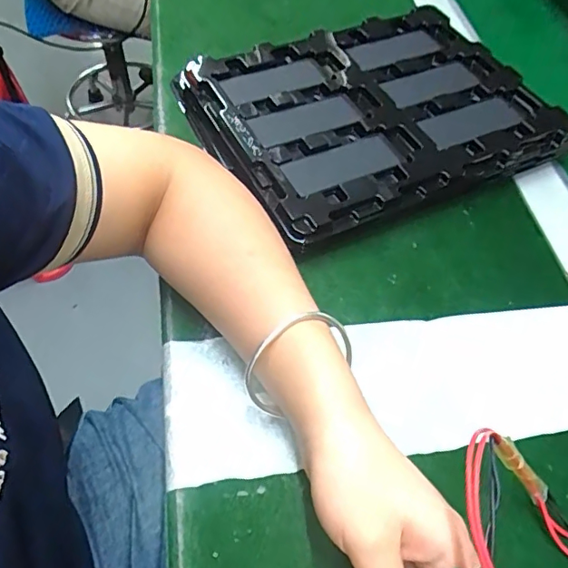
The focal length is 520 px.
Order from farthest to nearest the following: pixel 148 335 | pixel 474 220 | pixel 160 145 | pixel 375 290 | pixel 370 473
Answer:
pixel 148 335
pixel 474 220
pixel 375 290
pixel 160 145
pixel 370 473

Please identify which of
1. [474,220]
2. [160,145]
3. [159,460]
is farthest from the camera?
[159,460]

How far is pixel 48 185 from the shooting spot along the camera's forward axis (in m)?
0.269

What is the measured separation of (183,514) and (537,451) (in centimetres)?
21.4

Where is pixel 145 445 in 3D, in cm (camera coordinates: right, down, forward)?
(-13.9, 16.2, 52.4)

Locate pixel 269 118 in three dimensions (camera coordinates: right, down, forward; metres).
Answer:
(-0.012, -0.136, 0.429)

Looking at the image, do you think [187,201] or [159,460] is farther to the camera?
[159,460]

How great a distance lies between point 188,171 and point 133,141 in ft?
0.145

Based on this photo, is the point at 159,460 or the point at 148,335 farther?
the point at 148,335

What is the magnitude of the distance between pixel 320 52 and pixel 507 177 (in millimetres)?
203

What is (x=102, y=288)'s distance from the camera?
122.8 centimetres

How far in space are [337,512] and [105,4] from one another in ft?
3.659

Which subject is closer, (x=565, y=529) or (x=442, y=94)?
(x=565, y=529)

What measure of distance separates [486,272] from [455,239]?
3.6 cm

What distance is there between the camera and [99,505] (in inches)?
18.84

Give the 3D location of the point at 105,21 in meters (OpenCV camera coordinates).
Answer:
(-0.374, -0.552, 1.100)

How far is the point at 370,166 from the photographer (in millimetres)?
406

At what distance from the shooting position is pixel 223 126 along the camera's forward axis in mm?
428

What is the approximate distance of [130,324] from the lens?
4.115 feet

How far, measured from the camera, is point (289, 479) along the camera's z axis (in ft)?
0.984

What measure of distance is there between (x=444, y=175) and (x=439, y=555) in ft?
0.907

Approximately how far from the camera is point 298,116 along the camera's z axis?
444 millimetres

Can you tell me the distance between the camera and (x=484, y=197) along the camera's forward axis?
0.442 meters
